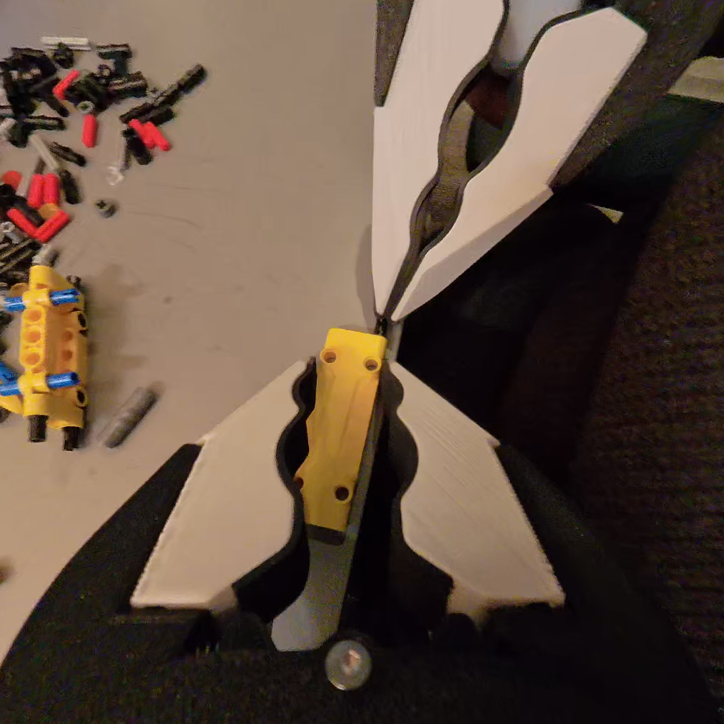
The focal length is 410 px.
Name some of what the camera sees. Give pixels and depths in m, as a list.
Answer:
- grey table [244,142]: 0.203 m
- grey pin [130,408]: 0.145 m

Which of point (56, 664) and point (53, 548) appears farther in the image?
point (53, 548)

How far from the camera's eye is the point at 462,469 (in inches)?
3.42

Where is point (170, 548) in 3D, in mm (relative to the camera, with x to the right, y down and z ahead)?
(-33, 33, 67)

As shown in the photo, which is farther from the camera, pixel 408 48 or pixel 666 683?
pixel 408 48

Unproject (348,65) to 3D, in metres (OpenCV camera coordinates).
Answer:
(-0.007, -0.147, 0.223)

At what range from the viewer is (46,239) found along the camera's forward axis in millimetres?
178

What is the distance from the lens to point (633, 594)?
61mm

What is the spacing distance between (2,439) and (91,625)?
0.430 ft

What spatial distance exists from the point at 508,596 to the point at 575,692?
0.015m

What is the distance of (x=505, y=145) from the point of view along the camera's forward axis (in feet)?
0.432

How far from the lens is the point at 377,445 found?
5.92 inches

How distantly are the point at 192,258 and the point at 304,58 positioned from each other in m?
0.126

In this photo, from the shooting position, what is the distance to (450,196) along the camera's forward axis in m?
0.197

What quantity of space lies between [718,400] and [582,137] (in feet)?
0.270

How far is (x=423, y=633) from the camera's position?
124mm

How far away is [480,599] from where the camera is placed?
0.196ft

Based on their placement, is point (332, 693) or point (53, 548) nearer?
point (332, 693)
